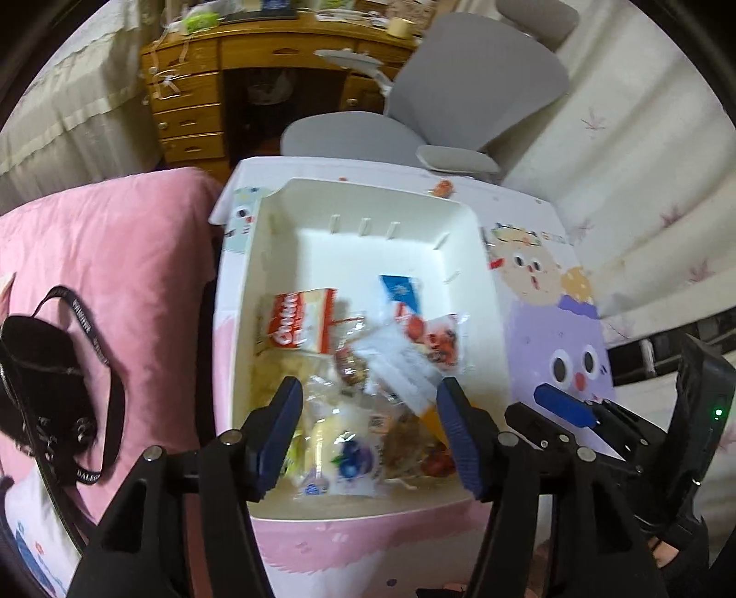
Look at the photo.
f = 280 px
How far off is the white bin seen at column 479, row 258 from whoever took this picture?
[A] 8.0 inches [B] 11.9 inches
[B] 11.9 inches
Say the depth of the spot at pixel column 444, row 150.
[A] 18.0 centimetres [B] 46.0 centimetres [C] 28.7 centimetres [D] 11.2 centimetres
[B] 46.0 centimetres
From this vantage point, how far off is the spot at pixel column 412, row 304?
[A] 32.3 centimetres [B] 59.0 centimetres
[A] 32.3 centimetres
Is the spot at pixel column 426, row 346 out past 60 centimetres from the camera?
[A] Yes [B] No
[B] No
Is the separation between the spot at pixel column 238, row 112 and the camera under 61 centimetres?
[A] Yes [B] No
[B] No
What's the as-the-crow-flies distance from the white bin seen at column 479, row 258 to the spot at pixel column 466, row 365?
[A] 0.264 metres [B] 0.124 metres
[B] 0.124 metres
